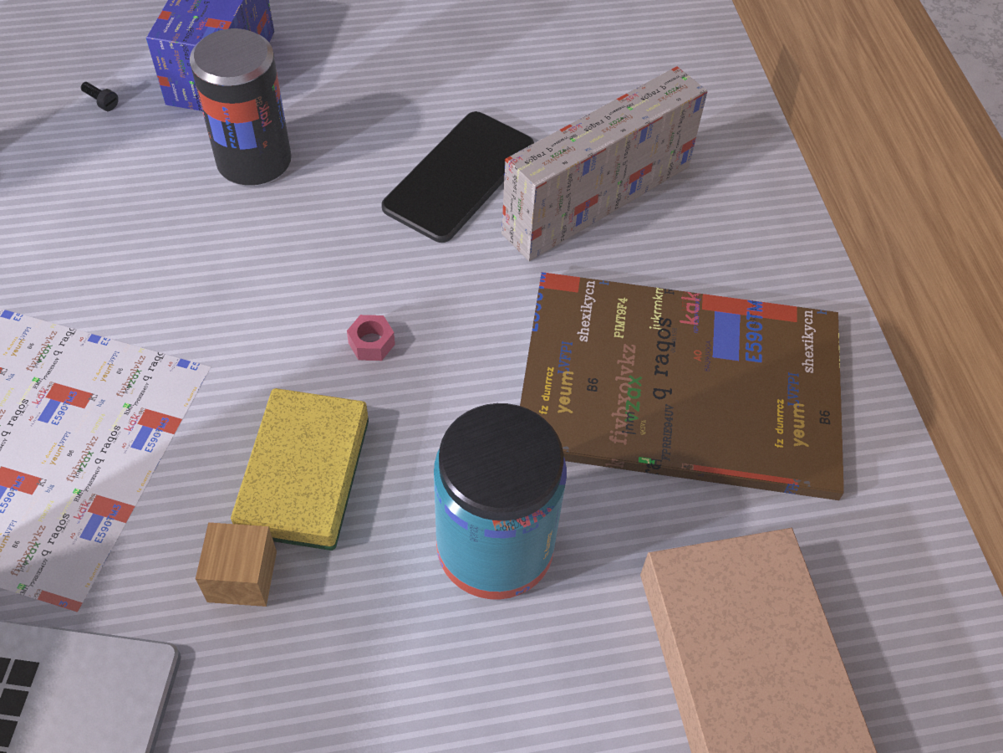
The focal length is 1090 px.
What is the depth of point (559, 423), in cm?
82.0
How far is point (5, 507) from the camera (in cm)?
78.1
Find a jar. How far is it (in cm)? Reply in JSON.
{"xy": [498, 499], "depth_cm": 64.8}
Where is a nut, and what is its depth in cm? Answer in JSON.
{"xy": [370, 327], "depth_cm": 86.9}
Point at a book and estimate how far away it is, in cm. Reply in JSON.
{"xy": [689, 385], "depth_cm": 84.3}
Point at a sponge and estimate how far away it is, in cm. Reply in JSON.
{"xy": [302, 468], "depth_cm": 77.7}
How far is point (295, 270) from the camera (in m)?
0.908
